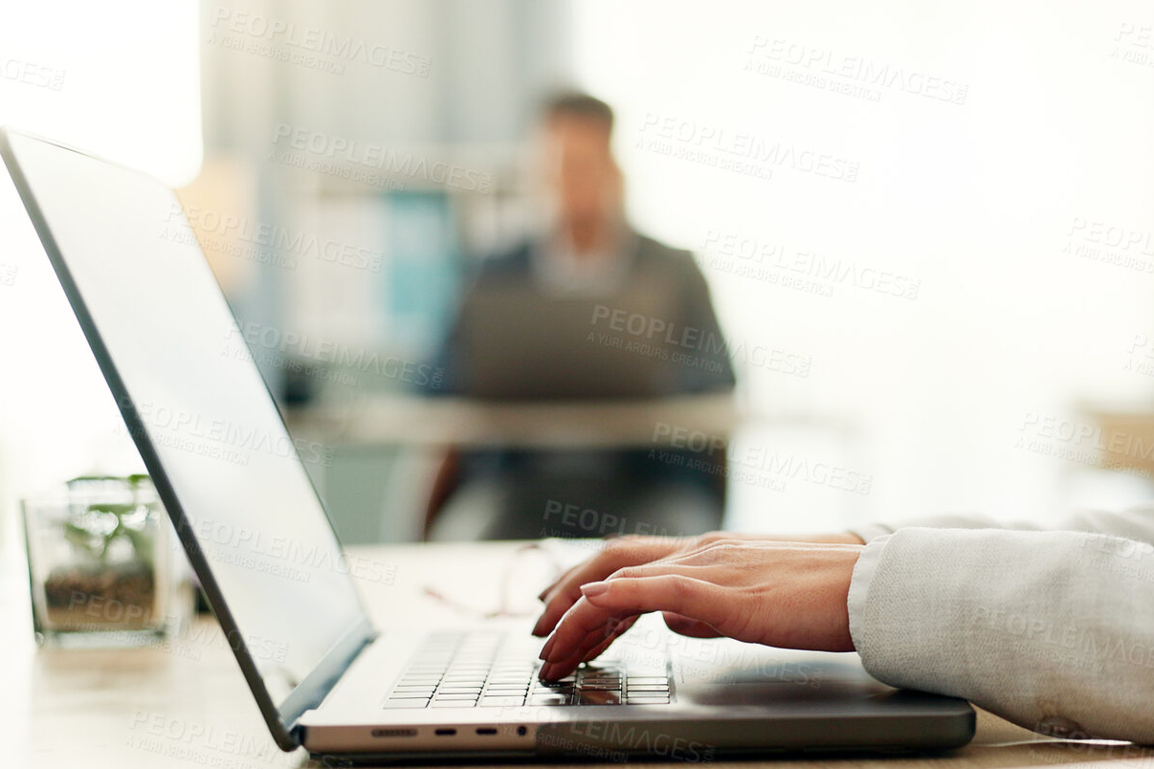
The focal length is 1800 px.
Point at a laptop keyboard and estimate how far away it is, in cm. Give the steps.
Position in the image: (519, 677)
Endpoints: (403, 673), (671, 681)
Apparent size = √((671 - 403)² + (681 - 673)²) = 268 px
Real size ≈ 10.6 cm
Depth = focal length × real size / apparent size = 1800 × 10.6 / 268 = 71.2 cm
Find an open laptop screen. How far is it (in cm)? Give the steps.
Position in the image: (198, 420)
Endpoints: (58, 145), (326, 683)
Apparent size = √((326 - 58)² + (683 - 145)²) = 601 px
Real size ≈ 23.1 cm
Depth = focal length × real size / apparent size = 1800 × 23.1 / 601 = 69.2 cm
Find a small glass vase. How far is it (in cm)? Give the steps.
Position in the image: (103, 565)
Endpoints: (68, 481), (139, 644)
Apparent size = √((139 - 68)² + (644 - 481)²) = 178 px
Real size ≈ 8.5 cm
Depth = focal length × real size / apparent size = 1800 × 8.5 / 178 = 86.0 cm
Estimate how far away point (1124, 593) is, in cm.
62.3
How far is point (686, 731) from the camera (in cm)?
62.9
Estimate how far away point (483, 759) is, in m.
0.628
